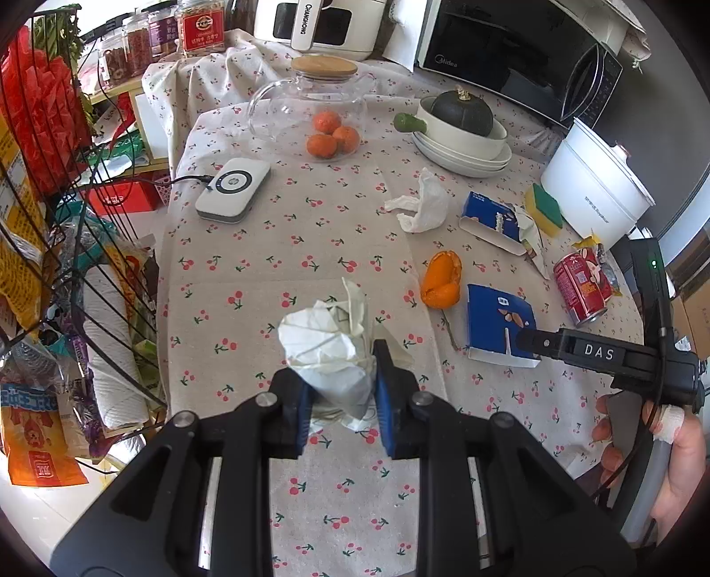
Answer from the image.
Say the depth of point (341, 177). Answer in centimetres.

32.0 cm.

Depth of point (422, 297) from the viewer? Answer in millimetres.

239 mm.

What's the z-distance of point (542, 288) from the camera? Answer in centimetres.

26.9 cm.

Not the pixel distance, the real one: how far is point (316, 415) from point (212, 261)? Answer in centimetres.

18.5 cm.

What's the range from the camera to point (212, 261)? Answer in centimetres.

23.2 cm.

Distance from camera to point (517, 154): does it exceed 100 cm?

Nope.

